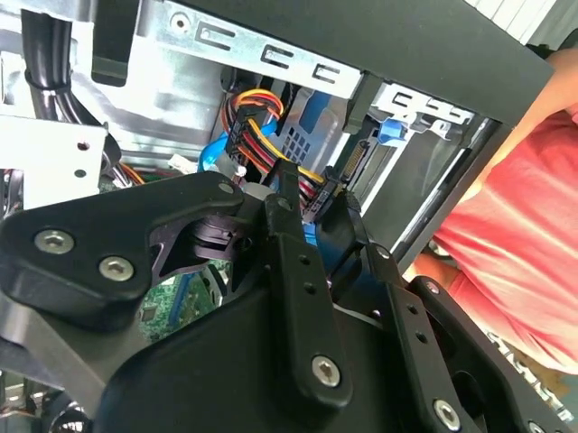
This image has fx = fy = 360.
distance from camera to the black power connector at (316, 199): 153 millimeters
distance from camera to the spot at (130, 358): 61 millimeters
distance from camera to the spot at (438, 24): 138 millimeters
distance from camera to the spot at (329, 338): 71 millimeters
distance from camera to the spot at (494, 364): 89 millimeters
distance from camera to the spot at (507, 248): 648 millimeters
